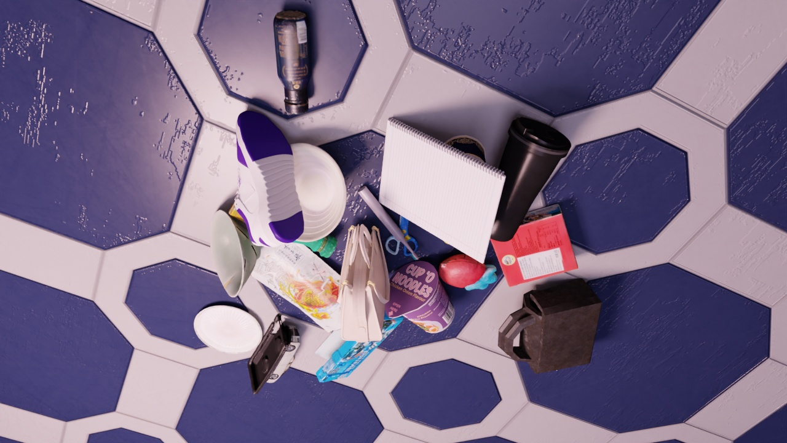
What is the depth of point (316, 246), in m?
1.056
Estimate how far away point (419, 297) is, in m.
1.106
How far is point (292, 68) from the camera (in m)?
0.884
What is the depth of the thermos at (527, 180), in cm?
99.3
